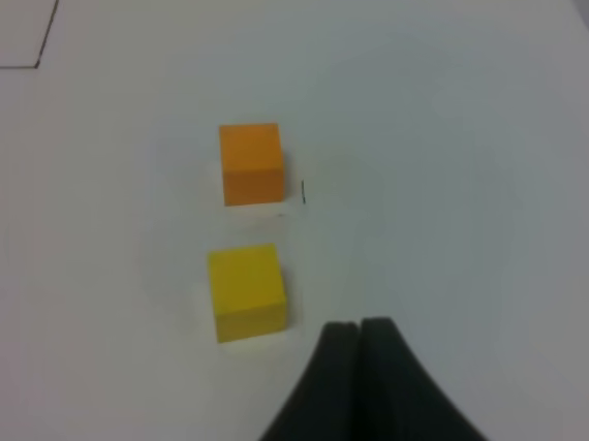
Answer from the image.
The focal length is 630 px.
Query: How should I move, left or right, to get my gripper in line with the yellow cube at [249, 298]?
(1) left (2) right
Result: 1
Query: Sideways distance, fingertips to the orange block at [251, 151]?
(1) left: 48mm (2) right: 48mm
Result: 1
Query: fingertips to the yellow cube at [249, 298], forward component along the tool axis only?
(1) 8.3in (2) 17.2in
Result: 1
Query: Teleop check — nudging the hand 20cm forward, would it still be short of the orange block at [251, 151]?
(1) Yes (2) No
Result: 1
